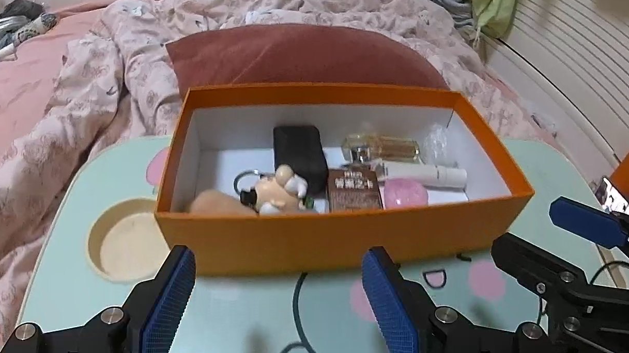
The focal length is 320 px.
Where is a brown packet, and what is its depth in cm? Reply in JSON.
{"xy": [353, 189], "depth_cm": 22.9}
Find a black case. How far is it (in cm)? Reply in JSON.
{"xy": [298, 150], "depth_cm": 24.6}
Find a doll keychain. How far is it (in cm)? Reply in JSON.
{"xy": [278, 191], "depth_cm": 21.1}
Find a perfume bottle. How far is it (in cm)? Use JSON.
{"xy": [381, 147], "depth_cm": 27.0}
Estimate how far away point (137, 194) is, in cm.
25.1
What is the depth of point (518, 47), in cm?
68.4
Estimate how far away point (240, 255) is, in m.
0.181
